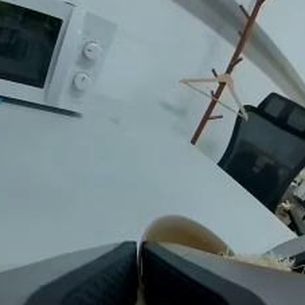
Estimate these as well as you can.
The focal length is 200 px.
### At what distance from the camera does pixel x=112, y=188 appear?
Depth: 12.1 inches.

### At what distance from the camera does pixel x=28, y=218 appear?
Depth: 7.6 inches.

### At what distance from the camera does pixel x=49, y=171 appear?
Depth: 10.8 inches.

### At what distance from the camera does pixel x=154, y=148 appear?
Depth: 21.1 inches.

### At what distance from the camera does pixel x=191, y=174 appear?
Depth: 19.2 inches.

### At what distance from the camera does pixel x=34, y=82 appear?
Depth: 15.7 inches.

